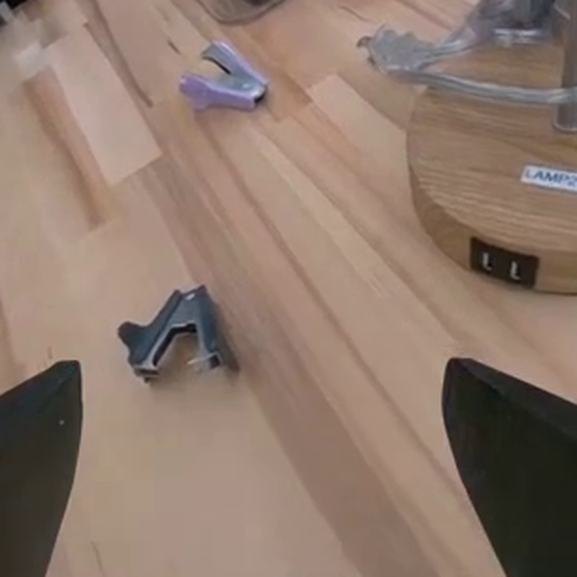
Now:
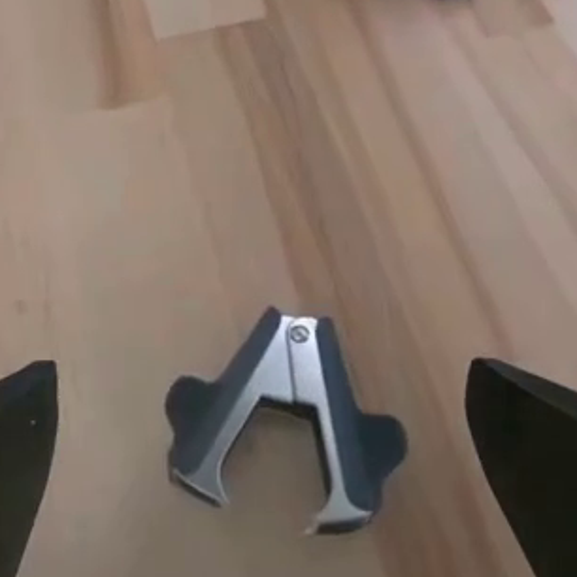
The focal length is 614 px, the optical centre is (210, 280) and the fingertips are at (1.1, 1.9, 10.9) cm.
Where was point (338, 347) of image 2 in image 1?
[208, 295]
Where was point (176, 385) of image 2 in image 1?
[121, 326]
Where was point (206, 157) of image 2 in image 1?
[142, 236]
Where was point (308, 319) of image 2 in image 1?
[192, 288]
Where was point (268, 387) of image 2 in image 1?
[175, 321]
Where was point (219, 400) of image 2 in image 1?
[151, 332]
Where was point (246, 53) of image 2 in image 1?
[154, 177]
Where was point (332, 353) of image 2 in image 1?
[204, 297]
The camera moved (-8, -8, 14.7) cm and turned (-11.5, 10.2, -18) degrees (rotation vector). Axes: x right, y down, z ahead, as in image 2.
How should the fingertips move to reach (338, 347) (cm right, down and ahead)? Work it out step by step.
Match in image 1: (208, 295)
Lens distortion: small
With the camera's turn undone = (208, 295) rotated by (11.5, -10.2, 18) degrees = (113, 153)
Parallax in x = 113 - 338 = -225 px
Pixels from centre = 113 - 210 = -97 px
Depth = (focal length * move right - pixels from centre * move ahead) / parallax = (614 * (-8) - (-97) * 14.7) / (-225) = (-4912 - (-1425.9)) / (-225) = -3486.1 / (-225) = 15.5 cm
Right of the camera = (x - centre x) * depth / focal length = (338 - 210) * 15.5 / 614 = 3.2 cm
Down from the camera = (y - centre y) * depth / focal length = (347 - 280) * 15.5 / 614 = 1.7 cm
Offset = (right, down, depth) - fingertips = (3.2, 1.7, 15.5) - (1.1, 1.9, 10.9) = (2.1, -0.2, 4.6) cm
Would closing now pinch that exact spot? no
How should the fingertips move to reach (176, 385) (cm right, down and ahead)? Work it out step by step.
Match in image 1: (121, 326)
Lens distortion: small
With the camera's turn undone = (121, 326) rotated by (11.5, -10.2, 18) degrees = (14, 154)
Parallax in y = 154 - 385 = -231 px
Pixels from centre = 154 - 280 = -126 px
Depth = (focal length * move down - pixels from centre * move ahead) / parallax = (614 * (-8) - (-126) * 14.7) / (-231) = (-4912 - (-1852.2)) / (-231) = -3059.8 / (-231) = 13.2 cm
Right of the camera = (x - centre x) * depth / focal length = (176 - 210) * 13.2 / 614 = -0.7 cm
Down from the camera = (y - centre y) * depth / focal length = (385 - 280) * 13.2 / 614 = 2.3 cm
Offset = (right, down, depth) - fingertips = (-0.7, 2.3, 13.2) - (1.1, 1.9, 10.9) = (-1.8, 0.4, 2.3) cm
Would closing now pinch that exact spot? no
